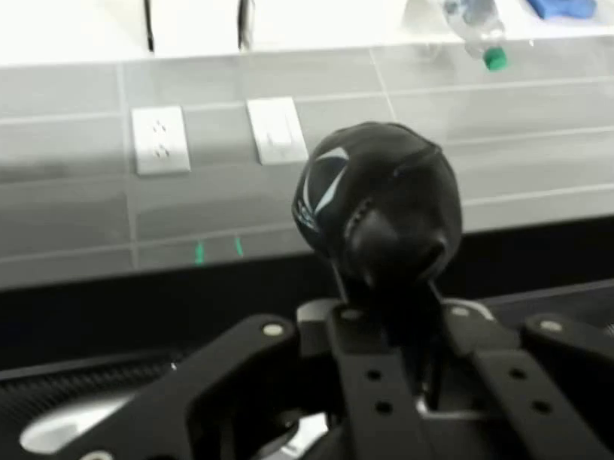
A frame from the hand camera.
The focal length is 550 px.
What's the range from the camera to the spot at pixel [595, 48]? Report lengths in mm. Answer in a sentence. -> The spot at pixel [595, 48] appears at a camera distance of 1054 millimetres.
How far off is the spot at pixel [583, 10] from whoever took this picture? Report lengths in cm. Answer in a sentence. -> Seen from the camera, the spot at pixel [583, 10] lies at a depth of 104.2 centimetres.
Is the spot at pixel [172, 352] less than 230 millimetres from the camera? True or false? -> False.
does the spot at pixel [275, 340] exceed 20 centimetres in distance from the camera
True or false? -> False.
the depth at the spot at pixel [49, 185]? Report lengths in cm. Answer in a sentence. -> Along the camera's viewing axis, the spot at pixel [49, 185] is 70.2 centimetres out.
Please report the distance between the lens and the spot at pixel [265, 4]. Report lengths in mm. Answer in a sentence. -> Seen from the camera, the spot at pixel [265, 4] lies at a depth of 779 millimetres.
